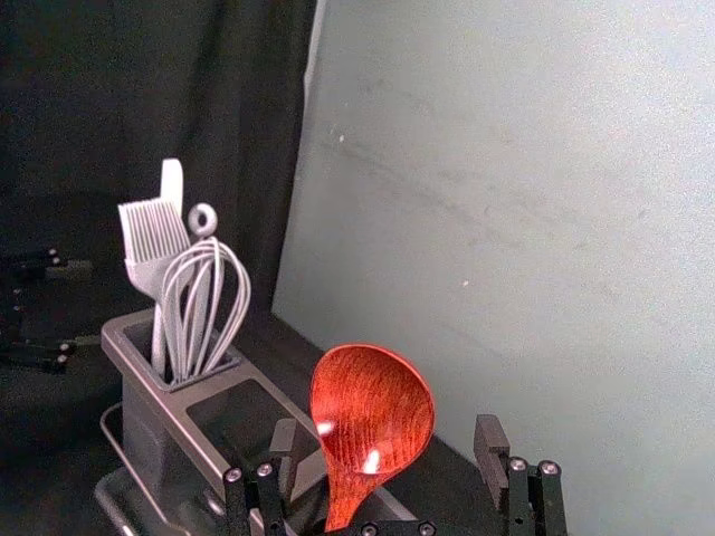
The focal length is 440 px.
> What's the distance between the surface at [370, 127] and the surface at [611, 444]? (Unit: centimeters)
~64.3cm.
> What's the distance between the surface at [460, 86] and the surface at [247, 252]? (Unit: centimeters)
~54.0cm.
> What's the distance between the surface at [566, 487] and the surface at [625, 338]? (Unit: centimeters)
~28.9cm.
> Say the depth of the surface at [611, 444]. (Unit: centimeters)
~66.1cm.
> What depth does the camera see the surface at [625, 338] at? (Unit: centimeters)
~61.4cm.
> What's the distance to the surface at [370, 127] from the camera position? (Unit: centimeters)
~77.8cm.
